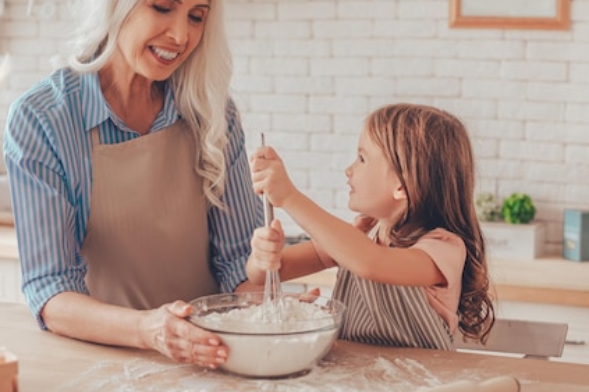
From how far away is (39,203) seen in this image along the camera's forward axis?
2366 millimetres

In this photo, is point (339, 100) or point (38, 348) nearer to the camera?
point (38, 348)

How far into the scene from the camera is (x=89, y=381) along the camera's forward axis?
1964mm

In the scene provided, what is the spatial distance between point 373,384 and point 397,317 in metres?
0.38

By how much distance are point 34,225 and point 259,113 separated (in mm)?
2208

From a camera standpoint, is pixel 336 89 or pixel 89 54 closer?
pixel 89 54

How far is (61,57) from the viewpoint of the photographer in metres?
2.64

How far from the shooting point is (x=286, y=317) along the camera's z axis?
2061 mm

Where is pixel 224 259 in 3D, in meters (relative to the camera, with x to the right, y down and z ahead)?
(-0.18, 0.16, 2.75)

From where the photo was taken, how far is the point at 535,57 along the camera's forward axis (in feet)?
13.4

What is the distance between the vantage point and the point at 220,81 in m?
2.70

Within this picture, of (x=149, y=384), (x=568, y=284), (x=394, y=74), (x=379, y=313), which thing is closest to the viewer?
(x=149, y=384)

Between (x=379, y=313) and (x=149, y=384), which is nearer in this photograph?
(x=149, y=384)

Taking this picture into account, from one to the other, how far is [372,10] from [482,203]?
2.90 ft

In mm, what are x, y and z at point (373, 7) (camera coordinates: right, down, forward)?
(313, -743, 4290)

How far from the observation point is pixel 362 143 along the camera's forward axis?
8.27 ft

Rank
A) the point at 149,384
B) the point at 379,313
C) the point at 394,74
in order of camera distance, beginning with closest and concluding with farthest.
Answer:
1. the point at 149,384
2. the point at 379,313
3. the point at 394,74

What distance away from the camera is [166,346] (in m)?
2.03

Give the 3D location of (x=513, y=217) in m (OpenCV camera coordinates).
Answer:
(0.82, 0.08, 4.03)

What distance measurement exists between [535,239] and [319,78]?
3.59 ft

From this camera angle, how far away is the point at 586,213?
3919mm

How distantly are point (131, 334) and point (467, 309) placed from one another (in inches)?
30.7

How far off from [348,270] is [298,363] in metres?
0.46
